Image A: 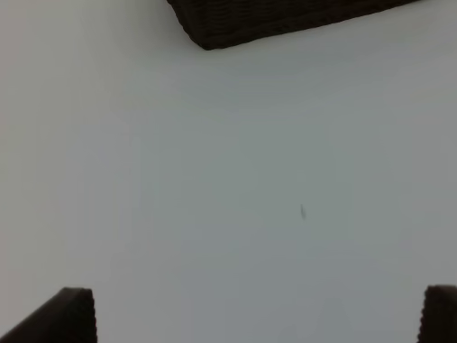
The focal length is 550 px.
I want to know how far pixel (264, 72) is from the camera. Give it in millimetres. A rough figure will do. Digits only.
484
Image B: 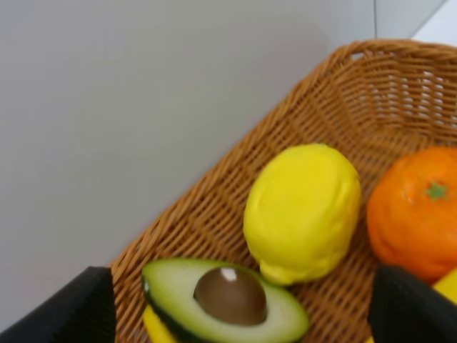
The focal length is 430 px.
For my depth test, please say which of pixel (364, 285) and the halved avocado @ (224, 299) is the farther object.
pixel (364, 285)
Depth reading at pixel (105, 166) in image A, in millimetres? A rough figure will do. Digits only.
445
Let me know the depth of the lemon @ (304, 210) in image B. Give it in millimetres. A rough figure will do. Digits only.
219
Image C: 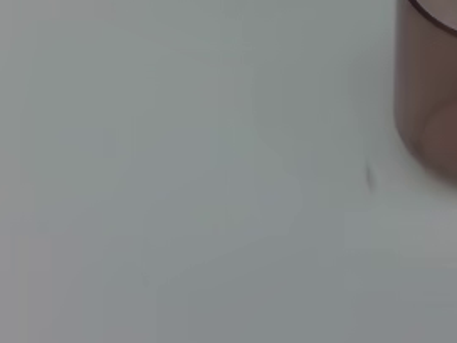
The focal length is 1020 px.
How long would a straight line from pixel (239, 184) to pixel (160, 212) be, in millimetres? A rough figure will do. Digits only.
31
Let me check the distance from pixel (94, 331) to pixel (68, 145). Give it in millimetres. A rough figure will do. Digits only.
77
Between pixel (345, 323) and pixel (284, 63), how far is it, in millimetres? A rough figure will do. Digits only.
112
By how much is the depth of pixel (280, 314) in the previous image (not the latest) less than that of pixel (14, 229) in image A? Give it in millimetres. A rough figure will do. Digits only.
211
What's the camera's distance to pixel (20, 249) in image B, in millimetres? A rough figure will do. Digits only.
207
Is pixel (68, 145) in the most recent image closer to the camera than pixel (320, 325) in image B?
Nope
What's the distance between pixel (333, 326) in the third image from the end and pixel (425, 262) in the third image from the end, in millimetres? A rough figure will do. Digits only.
76
